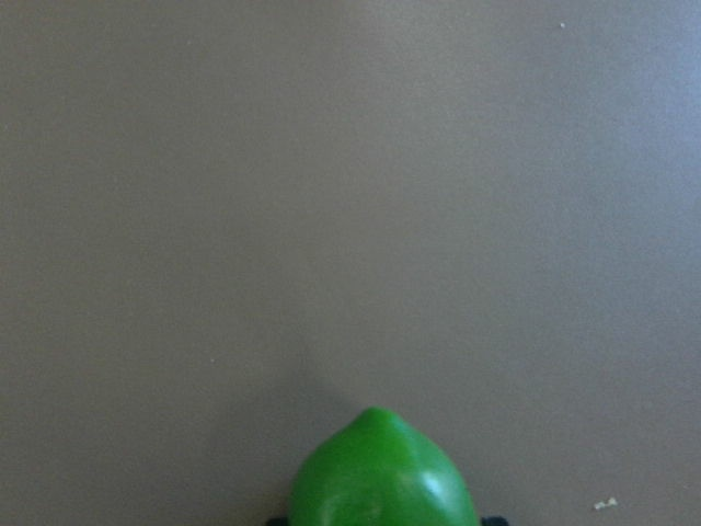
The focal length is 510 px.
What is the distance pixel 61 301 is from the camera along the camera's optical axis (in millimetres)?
165

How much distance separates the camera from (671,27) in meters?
0.236

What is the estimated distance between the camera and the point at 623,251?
199 mm

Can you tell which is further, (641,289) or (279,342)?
(641,289)

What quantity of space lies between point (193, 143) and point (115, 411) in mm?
96

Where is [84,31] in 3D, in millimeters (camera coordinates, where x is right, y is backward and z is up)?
(-101, -193, 89)

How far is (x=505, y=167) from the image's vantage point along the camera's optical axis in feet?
0.663

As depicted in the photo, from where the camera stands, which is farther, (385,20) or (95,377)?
(385,20)

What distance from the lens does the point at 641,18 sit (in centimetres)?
23.5

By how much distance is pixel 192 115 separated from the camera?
189mm

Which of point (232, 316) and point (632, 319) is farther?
point (632, 319)

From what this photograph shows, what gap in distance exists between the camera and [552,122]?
21.1 cm

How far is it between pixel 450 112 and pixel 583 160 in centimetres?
5.8

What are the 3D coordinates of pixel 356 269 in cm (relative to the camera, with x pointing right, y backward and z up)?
(0.2, -18.2, -0.1)

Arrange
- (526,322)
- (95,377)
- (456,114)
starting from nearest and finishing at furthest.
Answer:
1. (95,377)
2. (526,322)
3. (456,114)

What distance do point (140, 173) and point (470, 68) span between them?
0.138 m

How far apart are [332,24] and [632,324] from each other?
0.167 metres

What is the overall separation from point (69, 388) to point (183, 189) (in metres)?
0.075

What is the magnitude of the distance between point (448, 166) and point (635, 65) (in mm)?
106

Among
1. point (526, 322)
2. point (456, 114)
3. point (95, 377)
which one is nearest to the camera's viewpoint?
point (95, 377)

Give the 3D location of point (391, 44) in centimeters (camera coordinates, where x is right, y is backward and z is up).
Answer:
(1.7, -21.1, 9.2)

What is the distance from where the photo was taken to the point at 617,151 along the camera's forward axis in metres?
0.212

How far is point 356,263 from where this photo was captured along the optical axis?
7.18 inches
